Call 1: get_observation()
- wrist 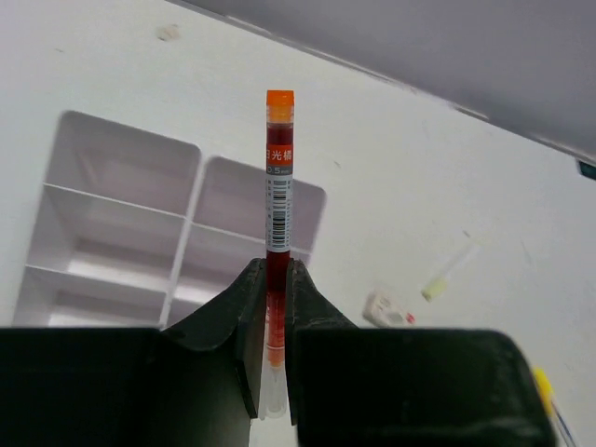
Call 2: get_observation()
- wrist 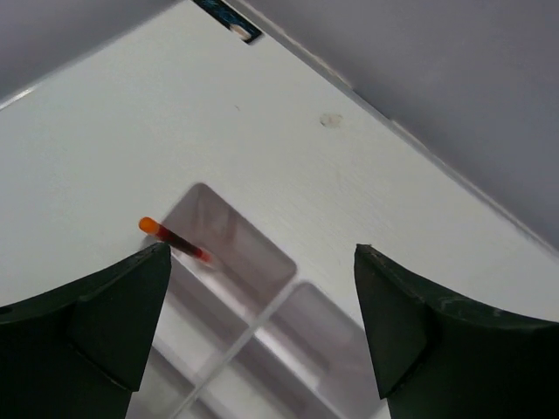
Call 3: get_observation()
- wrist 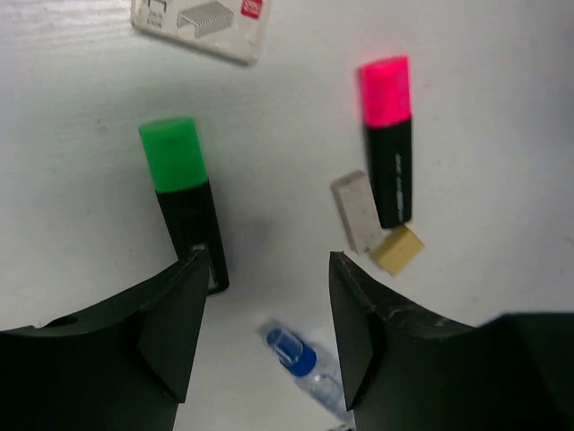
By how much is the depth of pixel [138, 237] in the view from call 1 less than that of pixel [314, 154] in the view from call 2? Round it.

5 inches

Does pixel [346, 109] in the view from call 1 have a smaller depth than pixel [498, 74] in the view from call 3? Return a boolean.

false

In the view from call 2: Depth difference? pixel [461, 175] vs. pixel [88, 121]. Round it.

4 inches

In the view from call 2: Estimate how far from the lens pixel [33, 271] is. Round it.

12 inches

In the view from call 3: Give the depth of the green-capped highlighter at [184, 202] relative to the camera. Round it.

7 inches

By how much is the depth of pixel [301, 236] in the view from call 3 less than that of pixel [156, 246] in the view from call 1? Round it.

4 inches

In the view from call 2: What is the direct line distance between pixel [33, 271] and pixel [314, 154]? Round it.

13 inches

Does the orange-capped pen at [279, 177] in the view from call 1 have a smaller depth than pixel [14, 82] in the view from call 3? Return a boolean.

true

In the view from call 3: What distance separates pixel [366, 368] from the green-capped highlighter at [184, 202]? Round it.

5 inches

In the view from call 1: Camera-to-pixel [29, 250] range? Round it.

9 inches

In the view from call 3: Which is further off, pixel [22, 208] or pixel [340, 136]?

pixel [340, 136]

